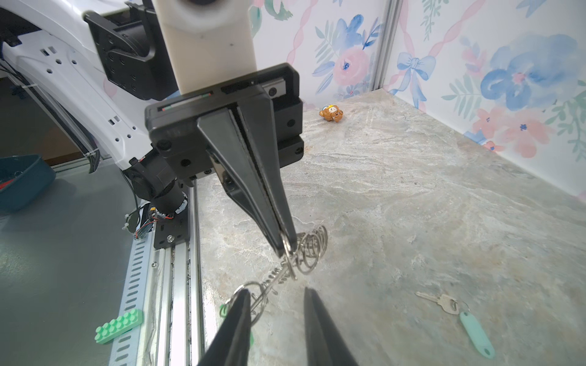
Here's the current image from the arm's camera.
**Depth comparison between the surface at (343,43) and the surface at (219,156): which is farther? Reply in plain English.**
The surface at (343,43) sits farther back.

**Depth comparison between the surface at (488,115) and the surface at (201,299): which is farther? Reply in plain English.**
The surface at (488,115) sits farther back.

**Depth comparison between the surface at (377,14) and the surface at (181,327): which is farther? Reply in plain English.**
The surface at (377,14) sits farther back.

